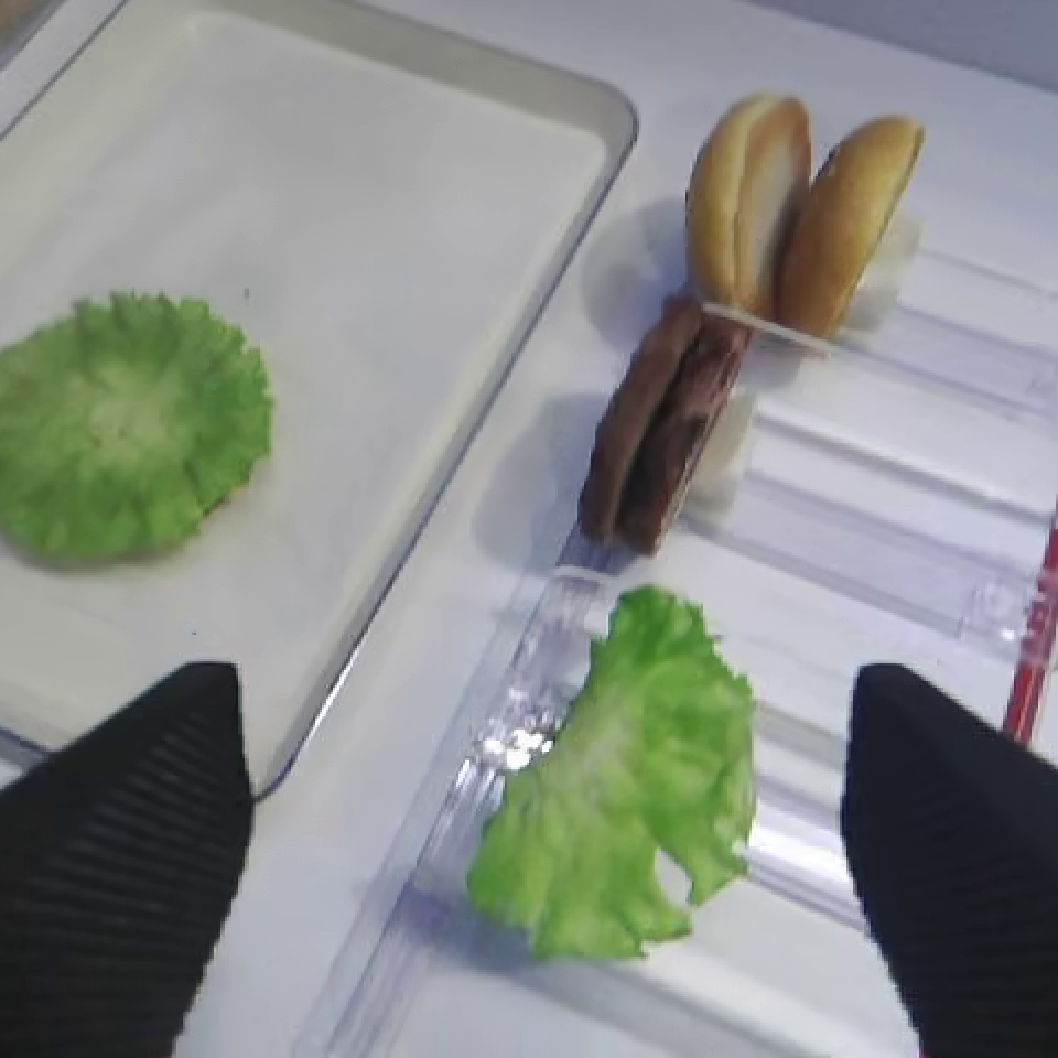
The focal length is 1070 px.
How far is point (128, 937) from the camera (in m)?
0.092
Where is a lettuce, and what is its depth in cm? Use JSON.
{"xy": [644, 776], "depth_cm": 30.5}
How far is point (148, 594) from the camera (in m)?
0.400
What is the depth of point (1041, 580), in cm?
41.2
